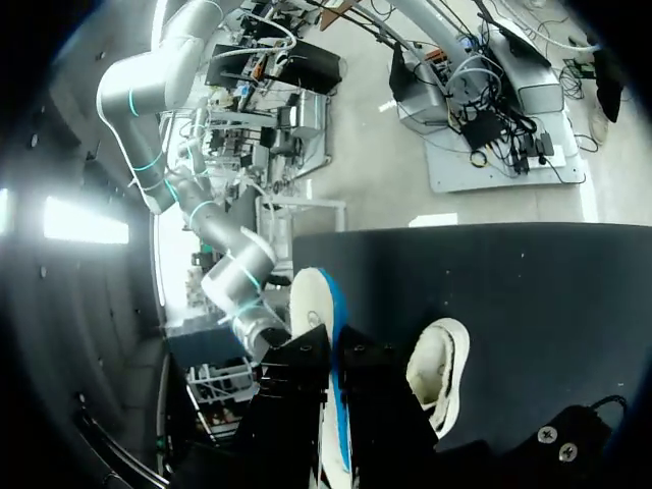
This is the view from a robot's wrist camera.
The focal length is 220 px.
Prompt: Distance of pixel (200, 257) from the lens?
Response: 408 cm

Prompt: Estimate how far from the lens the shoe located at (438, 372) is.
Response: 30 cm

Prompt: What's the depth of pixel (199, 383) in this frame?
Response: 274 cm

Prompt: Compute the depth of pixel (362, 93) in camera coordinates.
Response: 138 cm

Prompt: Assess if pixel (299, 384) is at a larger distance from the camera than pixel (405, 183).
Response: no

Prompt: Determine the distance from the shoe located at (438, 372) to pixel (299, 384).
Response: 34 cm

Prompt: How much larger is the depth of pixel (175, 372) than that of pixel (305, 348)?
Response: 305 cm

